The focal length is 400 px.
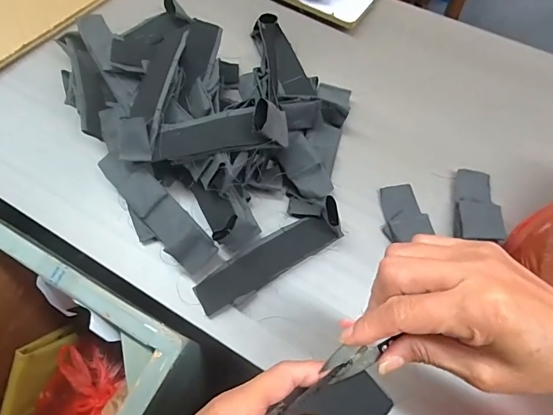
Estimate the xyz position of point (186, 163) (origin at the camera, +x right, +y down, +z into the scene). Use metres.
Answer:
(-0.111, -0.054, 0.484)

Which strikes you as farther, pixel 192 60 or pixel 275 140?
pixel 192 60

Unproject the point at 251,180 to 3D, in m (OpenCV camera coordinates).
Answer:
(-0.033, -0.035, 0.513)

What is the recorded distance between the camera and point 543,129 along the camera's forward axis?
0.55 metres

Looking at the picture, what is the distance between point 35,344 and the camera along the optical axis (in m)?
0.91

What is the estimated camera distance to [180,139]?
0.47m

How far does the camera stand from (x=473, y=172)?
0.55 meters

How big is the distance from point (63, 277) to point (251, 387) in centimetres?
37.3

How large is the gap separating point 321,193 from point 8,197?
43.6 cm

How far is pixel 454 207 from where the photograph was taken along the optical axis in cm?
52.6

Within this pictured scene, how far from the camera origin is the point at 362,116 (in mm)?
604

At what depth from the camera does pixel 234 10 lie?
68.8cm

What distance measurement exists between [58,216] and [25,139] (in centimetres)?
14.4

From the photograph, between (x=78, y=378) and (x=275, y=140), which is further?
(x=78, y=378)

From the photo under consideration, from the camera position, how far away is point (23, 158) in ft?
1.81

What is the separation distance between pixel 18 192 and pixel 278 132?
14.92 inches

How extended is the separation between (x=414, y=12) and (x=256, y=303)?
543 millimetres

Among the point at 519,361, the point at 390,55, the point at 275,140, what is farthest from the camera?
the point at 390,55

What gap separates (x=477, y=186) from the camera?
537 mm

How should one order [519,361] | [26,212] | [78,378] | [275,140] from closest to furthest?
[519,361]
[275,140]
[26,212]
[78,378]

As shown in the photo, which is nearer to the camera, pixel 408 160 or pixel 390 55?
pixel 408 160

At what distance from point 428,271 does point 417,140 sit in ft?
1.39

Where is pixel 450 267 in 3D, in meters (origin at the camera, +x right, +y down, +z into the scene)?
(0.083, 0.029, 0.202)
